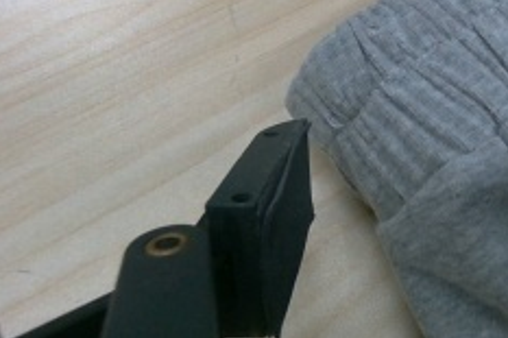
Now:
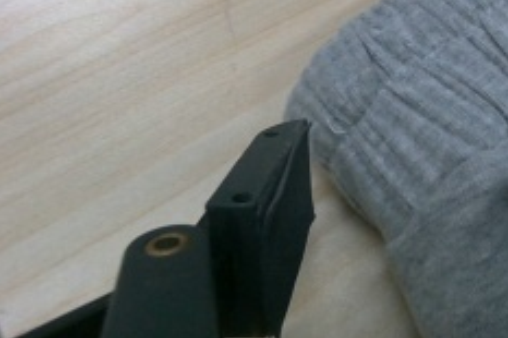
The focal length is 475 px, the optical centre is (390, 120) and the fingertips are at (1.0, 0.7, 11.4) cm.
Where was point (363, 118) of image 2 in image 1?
[357, 116]
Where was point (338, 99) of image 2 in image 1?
[335, 97]
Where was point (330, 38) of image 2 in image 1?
[328, 34]
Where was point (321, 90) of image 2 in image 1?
[318, 87]
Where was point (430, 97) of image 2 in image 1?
[420, 99]
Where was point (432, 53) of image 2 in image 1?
[425, 54]
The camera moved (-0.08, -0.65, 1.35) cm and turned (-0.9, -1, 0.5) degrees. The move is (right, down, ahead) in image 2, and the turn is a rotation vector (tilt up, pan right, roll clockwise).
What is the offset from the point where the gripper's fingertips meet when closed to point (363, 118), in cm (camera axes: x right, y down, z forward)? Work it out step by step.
Match in image 1: (357, 116)
Lens distortion: small
Without the rotation = (357, 116) rotated by (0.9, 1, -0.5) degrees = (365, 109)
Shift in y = 109 - 118 = -9 px, too small to triangulate
Depth ≈ 11.8 cm
Right of the camera = (x - centre x) · depth / focal length = (363 - 390) · 11.8 / 475 = -0.7 cm
Down from the camera = (y - centre y) · depth / focal length = (118 - 120) · 11.8 / 475 = 0.0 cm
Offset = (right, down, depth) - fingertips = (-0.7, 0.0, 11.8) - (1.0, 0.7, 11.4) = (-1.7, -0.7, 0.4) cm
Would closing now pinch that exact spot? maybe
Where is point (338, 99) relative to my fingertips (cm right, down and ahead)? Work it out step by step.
Match in image 1: (335, 97)
Lens distortion: small
Without the rotation = (335, 97) rotated by (0.9, 1, -0.5) degrees = (343, 90)
Shift in y = 90 - 99 = -9 px, too small to triangulate
Depth ≈ 12.4 cm
Right of the camera = (x - centre x) · depth / focal length = (338 - 390) · 12.4 / 475 = -1.4 cm
Down from the camera = (y - centre y) · depth / focal length = (99 - 120) · 12.4 / 475 = -0.5 cm
Offset = (right, down, depth) - fingertips = (-1.4, -0.5, 12.4) - (1.0, 0.7, 11.4) = (-2.4, -1.2, 1.0) cm
Would closing now pinch that exact spot? maybe
